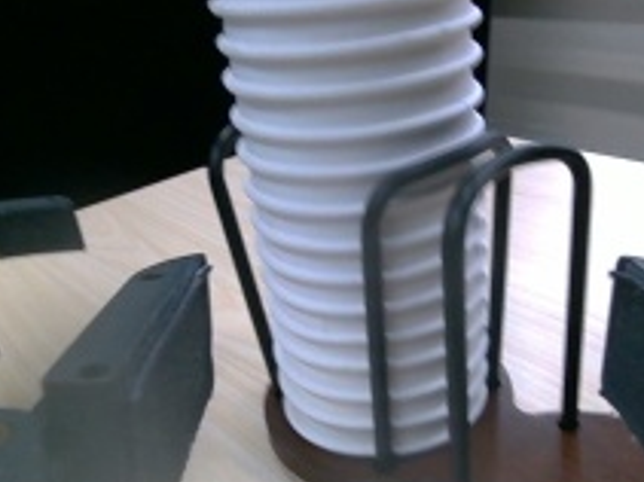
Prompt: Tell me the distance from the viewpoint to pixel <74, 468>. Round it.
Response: ~8 cm

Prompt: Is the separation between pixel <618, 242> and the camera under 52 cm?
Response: yep

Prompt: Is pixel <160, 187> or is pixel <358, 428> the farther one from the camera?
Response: pixel <160, 187>

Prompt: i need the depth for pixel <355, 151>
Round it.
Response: ~20 cm

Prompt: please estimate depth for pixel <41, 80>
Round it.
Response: ~117 cm

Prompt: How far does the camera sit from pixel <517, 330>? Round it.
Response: ~33 cm

